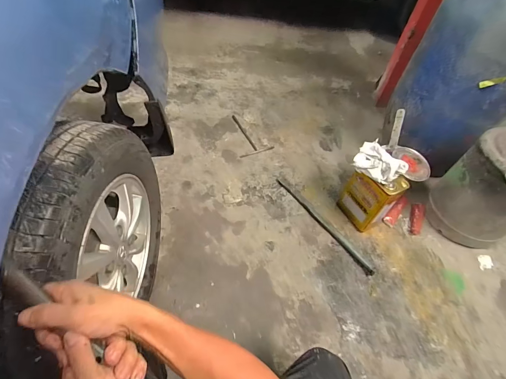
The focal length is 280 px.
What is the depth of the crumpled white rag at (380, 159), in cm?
104.6
